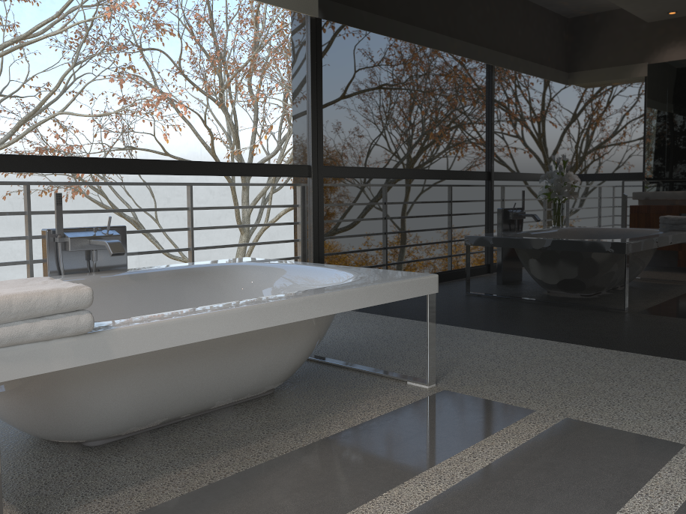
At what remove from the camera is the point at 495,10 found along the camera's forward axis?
156 inches

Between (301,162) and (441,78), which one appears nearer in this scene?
(441,78)

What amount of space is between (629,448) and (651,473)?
0.21 m

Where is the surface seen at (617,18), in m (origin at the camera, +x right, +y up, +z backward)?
(1.45, 1.26, -3.48)

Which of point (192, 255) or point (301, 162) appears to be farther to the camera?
point (301, 162)

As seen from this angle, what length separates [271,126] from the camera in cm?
1581

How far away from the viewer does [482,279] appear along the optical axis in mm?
4157

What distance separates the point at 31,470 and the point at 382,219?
118 inches

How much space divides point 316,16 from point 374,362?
278 cm

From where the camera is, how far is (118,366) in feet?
6.88

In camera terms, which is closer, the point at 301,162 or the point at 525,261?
the point at 525,261

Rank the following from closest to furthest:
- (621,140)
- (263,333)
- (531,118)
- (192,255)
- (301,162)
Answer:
(263,333) → (621,140) → (531,118) → (192,255) → (301,162)

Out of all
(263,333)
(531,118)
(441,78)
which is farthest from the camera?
(441,78)

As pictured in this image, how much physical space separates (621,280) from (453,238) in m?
1.08

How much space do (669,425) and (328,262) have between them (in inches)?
116

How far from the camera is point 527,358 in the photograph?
3.48 m

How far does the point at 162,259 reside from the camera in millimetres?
5678

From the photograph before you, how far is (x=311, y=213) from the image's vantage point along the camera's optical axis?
16.5ft

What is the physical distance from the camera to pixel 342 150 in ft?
16.0

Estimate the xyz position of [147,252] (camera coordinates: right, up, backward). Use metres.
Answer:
(-2.06, 0.05, -6.99)

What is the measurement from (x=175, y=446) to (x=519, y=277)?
2.40 m

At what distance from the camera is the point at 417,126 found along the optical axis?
4.40m

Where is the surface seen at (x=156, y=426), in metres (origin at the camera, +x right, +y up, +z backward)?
(-0.69, -0.63, -2.48)
